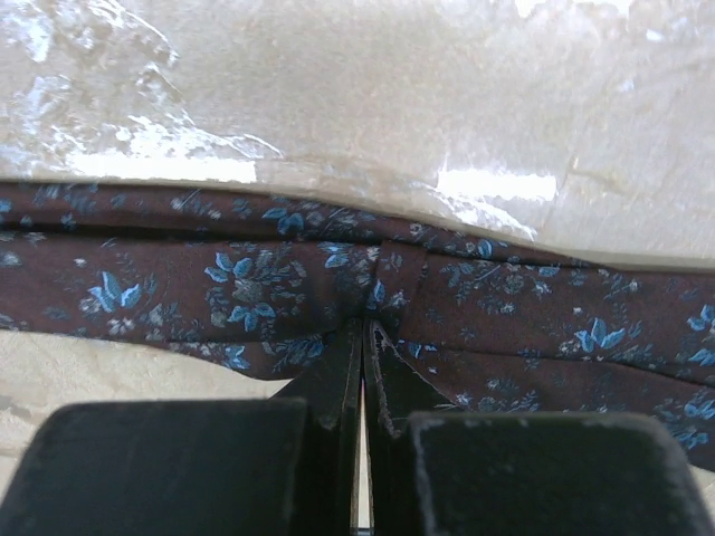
Q: Who's closer to the camera, the surface at 693,390 or the surface at 152,150?
A: surface at 152,150
Q: Is the surface at 661,415 farther from the camera than the surface at 254,286, or is it the other way around?
A: surface at 661,415
Q: Compared with the surface at 351,377, is the surface at 398,243 farther from the camera?
A: yep
